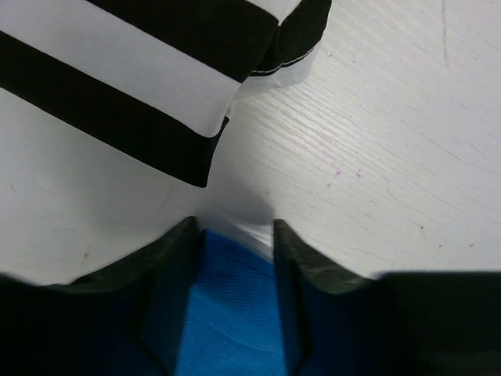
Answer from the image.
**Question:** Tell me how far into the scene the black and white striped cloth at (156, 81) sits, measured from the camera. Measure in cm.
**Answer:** 9.3

